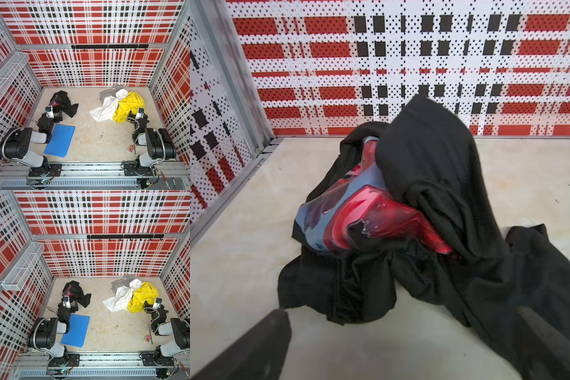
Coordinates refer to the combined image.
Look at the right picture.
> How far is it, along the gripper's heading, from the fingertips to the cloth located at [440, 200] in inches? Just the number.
2.7
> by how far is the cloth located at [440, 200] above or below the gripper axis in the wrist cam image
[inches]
up: 0.6
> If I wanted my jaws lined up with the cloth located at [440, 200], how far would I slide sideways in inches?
right: 1.1
